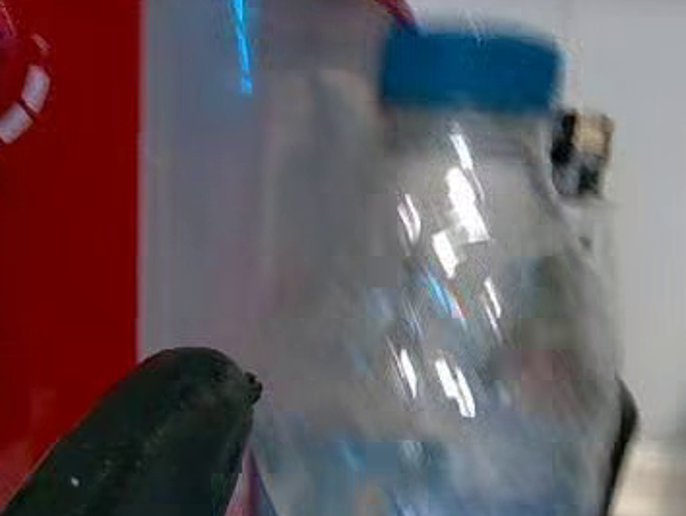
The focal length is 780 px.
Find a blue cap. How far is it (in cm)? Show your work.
Position in the image: (477, 68)
Edges: (383, 63), (557, 74)
Span in pixels = √((557 - 383)² + (74 - 63)²) = 174 px
True span ≈ 2.6 cm
Distance from the camera = focal length · true span / span in pixels = 780 · 2.6 / 174 = 11.7 cm
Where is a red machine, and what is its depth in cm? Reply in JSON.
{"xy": [111, 86], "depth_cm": 25.6}
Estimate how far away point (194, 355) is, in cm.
9.3
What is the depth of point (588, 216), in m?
0.412
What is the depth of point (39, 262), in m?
0.266
